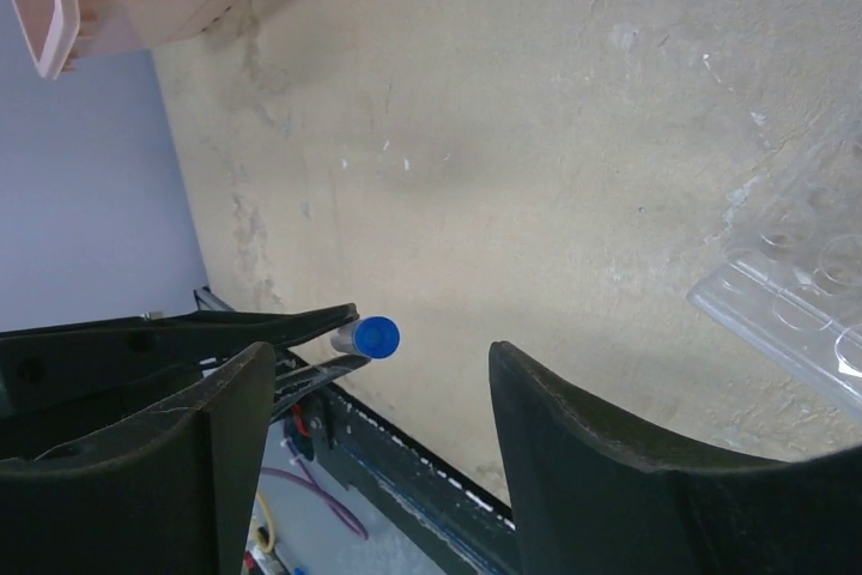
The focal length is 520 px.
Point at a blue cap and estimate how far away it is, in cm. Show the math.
Position in the image: (377, 337)
Opposite edges: (353, 337), (399, 337)
Span in the image = 399 - 353 = 46 px
True span ≈ 1.4 cm
Depth = focal length × true span / span in the image = 520 × 1.4 / 46 = 15.8 cm
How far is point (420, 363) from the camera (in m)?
0.391
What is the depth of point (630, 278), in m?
0.233
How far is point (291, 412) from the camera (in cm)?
62.7
